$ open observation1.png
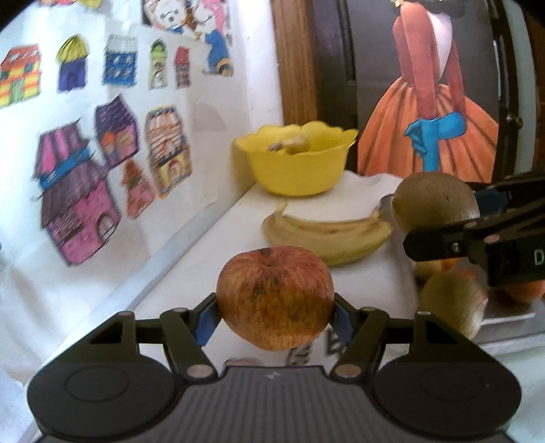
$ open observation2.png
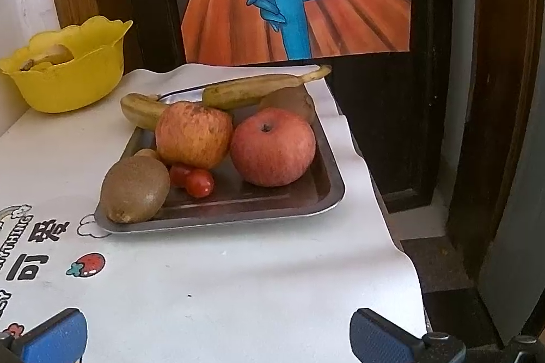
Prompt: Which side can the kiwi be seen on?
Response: left

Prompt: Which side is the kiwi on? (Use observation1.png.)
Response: right

